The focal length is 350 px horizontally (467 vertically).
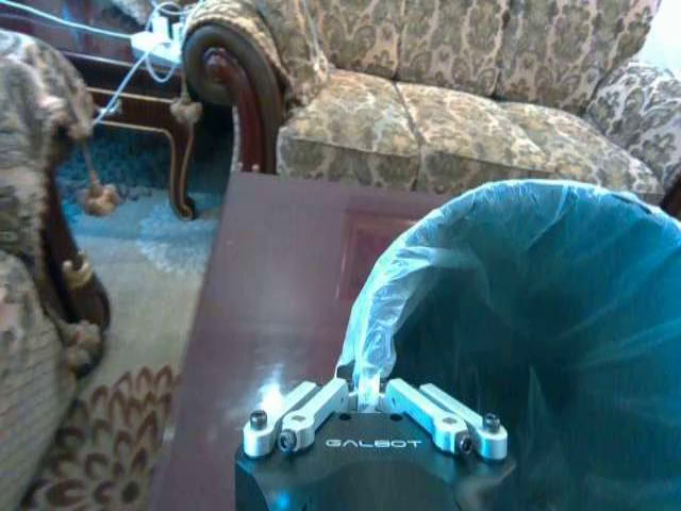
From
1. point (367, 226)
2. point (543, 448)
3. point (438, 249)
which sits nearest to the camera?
point (438, 249)

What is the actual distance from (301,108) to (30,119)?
2.506 feet

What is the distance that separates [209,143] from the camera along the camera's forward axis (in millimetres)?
1307

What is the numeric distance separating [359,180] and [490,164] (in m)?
0.484

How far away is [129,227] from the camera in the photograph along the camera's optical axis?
1.349 meters

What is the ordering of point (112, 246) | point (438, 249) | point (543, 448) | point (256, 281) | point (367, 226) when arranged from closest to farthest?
point (438, 249) → point (543, 448) → point (256, 281) → point (367, 226) → point (112, 246)

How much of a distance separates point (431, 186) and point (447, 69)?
0.629 meters

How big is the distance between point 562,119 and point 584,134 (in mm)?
125

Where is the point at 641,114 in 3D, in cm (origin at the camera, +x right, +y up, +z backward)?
(133.4, 48.4, -155.5)

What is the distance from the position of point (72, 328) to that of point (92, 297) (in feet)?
0.294

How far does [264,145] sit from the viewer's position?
3.999 feet

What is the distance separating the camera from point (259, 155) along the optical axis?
1231mm

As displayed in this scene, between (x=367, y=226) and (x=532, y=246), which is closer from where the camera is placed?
(x=532, y=246)

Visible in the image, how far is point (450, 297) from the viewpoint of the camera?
28.1 centimetres

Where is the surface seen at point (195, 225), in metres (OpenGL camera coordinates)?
(-0.619, 0.097, -1.396)

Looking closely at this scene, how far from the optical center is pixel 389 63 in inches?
63.81

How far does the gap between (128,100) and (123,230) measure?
0.379 meters

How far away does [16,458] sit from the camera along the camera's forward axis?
709mm

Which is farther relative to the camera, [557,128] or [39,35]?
[557,128]

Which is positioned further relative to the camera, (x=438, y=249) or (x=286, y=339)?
(x=286, y=339)

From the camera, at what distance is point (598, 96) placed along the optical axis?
5.764 feet

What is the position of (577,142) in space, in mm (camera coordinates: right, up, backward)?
(987, 369, -1470)

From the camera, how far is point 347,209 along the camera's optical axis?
2.662 feet
